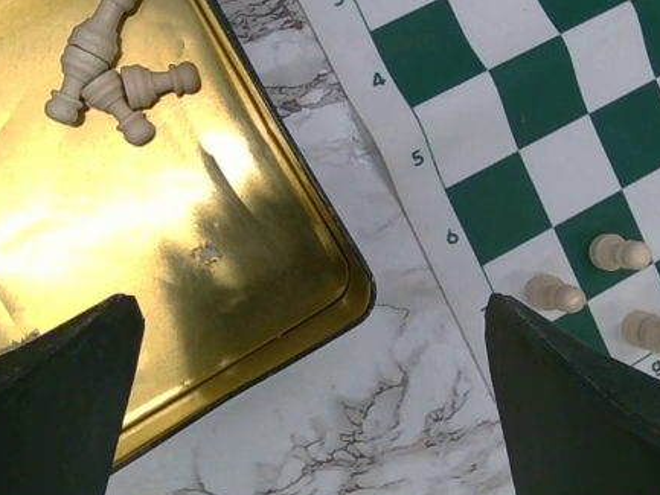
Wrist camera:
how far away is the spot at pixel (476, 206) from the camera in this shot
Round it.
28 cm
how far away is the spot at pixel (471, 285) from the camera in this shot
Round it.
28 cm
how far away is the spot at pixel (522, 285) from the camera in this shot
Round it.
29 cm
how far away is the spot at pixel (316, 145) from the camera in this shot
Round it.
27 cm
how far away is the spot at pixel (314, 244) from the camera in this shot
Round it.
27 cm
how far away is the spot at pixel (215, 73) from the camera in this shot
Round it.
26 cm
